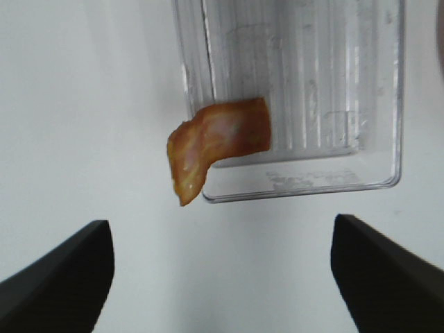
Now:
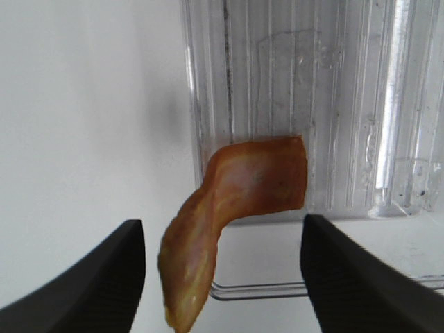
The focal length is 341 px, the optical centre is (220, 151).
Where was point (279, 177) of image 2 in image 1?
[249, 127]
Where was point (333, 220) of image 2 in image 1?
[293, 160]
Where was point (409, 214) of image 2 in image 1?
[349, 153]
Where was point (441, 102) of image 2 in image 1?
[359, 68]
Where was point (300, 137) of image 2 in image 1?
[262, 98]
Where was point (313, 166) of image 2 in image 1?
[274, 120]
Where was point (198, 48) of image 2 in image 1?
[188, 39]
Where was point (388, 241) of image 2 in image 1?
[335, 175]
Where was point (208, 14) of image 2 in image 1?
[193, 17]
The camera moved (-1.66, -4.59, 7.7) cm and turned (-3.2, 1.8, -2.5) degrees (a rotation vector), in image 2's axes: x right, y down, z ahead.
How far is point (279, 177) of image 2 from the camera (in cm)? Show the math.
Same point in image 1: (249, 127)
Lens distortion: small
With the camera's turn undone = (249, 127) rotated by (3.2, -1.8, 2.5) degrees = (240, 109)
Shift in y = 109 - 177 = -68 px
Pixels from centre = 109 - 151 = -42 px
Depth = (focal length * move down - pixels from centre * move ahead) / shift = (341 * (-4.59) - (-42) * 7.7) / (-68) = (-1565.19 - (-323.4)) / (-68) = -1241.79 / (-68) = 18.3 cm
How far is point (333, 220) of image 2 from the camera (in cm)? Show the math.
Same point in image 1: (293, 160)
Lens distortion: small
With the camera's turn undone = (293, 160) rotated by (3.2, -1.8, 2.5) degrees = (282, 144)
Shift in y = 144 - 220 = -76 px
Pixels from centre = 144 - 151 = -7 px
Depth = (focal length * move down - pixels from centre * move ahead) / shift = (341 * (-4.59) - (-7) * 7.7) / (-76) = (-1565.19 - (-53.9)) / (-76) = -1511.29 / (-76) = 19.9 cm
